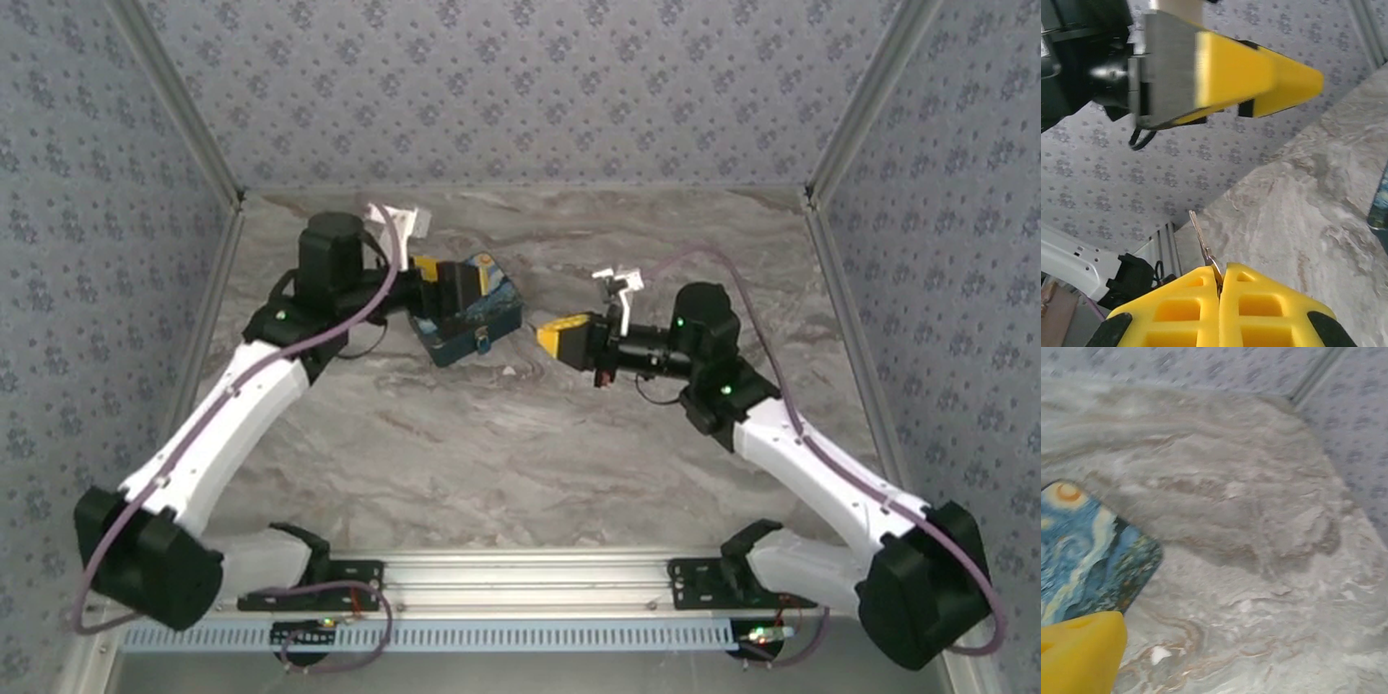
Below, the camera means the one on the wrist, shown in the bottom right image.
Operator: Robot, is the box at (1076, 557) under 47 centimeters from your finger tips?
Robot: Yes
